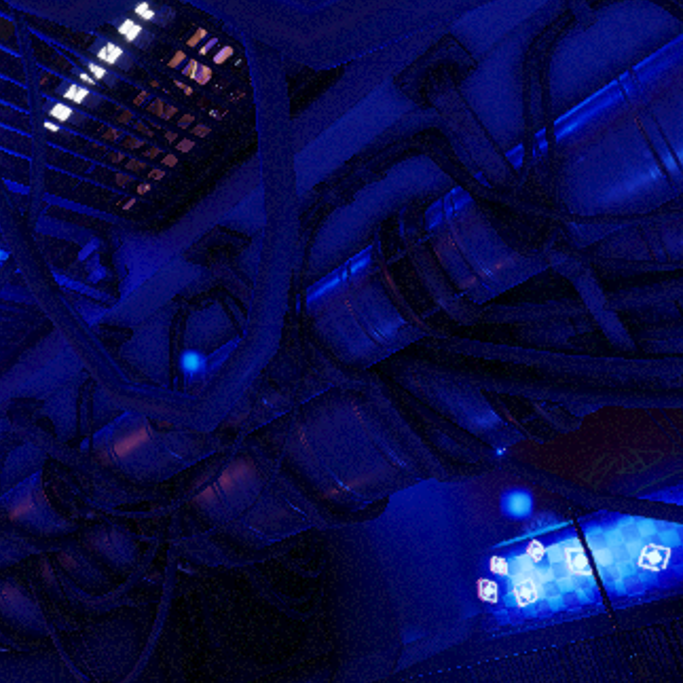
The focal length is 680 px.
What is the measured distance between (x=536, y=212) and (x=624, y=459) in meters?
20.2

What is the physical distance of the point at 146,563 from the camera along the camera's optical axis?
794cm

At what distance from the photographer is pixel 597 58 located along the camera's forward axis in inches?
186

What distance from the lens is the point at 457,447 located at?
6320 mm

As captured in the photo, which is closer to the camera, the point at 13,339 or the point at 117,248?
the point at 117,248

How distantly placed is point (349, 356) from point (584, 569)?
19.2 meters

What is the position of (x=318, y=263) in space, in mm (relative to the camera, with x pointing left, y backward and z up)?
(208, -6040, 641)

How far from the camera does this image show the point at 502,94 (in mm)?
4755

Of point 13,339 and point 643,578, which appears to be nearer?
point 13,339

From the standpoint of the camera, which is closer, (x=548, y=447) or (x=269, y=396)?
(x=269, y=396)

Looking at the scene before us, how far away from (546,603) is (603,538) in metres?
3.01

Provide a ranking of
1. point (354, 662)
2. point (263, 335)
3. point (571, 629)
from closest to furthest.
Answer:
point (263, 335) → point (354, 662) → point (571, 629)

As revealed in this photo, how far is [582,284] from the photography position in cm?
503

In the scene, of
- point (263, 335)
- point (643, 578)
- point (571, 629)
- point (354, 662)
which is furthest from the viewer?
point (571, 629)

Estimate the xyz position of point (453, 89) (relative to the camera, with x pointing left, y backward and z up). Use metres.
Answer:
(-0.63, -4.07, 1.40)

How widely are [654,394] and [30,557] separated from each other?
8.75 meters

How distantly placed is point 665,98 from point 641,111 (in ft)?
0.44

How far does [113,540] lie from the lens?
849 centimetres

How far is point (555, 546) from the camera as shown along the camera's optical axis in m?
22.2

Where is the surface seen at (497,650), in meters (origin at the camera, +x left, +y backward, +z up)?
(-5.69, -23.48, -11.31)

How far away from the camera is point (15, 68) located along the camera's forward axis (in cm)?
4447

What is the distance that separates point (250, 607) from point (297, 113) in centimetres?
1453

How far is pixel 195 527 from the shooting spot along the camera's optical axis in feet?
24.7
